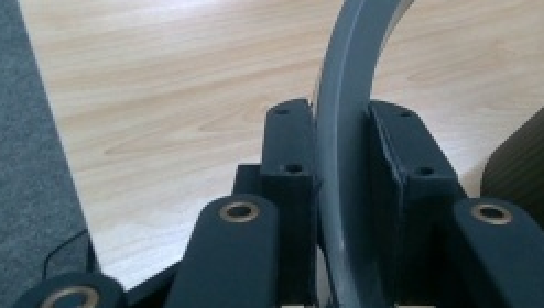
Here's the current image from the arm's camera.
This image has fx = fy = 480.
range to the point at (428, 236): 0.08 meters
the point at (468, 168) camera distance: 0.44 meters
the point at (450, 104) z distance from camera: 0.48 meters
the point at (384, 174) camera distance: 0.09 meters
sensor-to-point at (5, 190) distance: 0.97 meters
